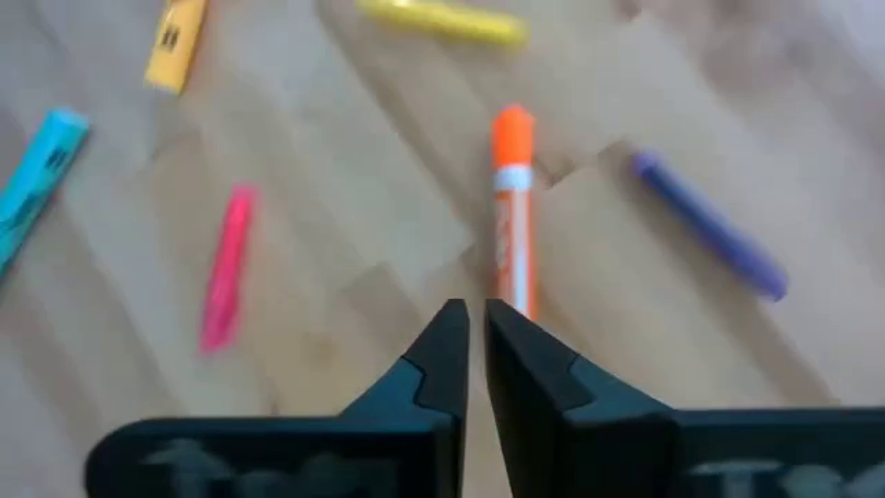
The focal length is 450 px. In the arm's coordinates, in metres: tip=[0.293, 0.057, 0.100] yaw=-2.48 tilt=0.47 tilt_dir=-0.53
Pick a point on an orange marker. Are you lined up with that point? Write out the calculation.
Orange marker: pixel (515, 123)
Where the gripper would land: (505, 299)
Offset right in the picture ≈ 0.007 m
Offset up in the picture ≈ 0.083 m
Picture right, in the arm's axes = (cos(yaw), sin(yaw)) = (cos(-2.48), sin(-2.48)) = (-0.789, -0.614)
Picture up, in the arm's axes = (-sin(yaw), cos(yaw)) = (0.614, -0.789)
Move = offset right × picture right + offset up × picture up = 0.007 × (-0.789, -0.614) + 0.083 × (0.614, -0.789) = (0.045, -0.070) m
Goal = tip + move = (0.293, 0.057) + (0.045, -0.070) = (0.338, -0.013) m
Length of the move = √(0.045² + (-0.070)²) = 0.083 m
Lined up (within 0.02 m)? 0.083 ≥ 0.02, so no
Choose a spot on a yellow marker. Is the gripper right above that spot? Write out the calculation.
Yellow marker: pixel (180, 39)
Where the gripper would land: (505, 299)
Offset right in the picture ≈ -0.167 m
Offset up in the picture ≈ 0.137 m
Picture right, in the arm's axes = (cos(yaw), sin(yaw)) = (cos(-2.48), sin(-2.48)) = (-0.789, -0.614)
Picture up, in the arm's axes = (-sin(yaw), cos(yaw)) = (0.614, -0.789)
Move = offset right × picture right + offset up × picture up = -0.167 × (-0.789, -0.614) + 0.137 × (0.614, -0.789) = (0.216, -0.006) m
Goal = tip + move = (0.293, 0.057) + (0.216, -0.006) = (0.509, 0.051) m
Length of the move = √(0.216² + (-0.006)²) = 0.216 m
Lined up (within 0.02 m)? 0.216 ≥ 0.02, so no
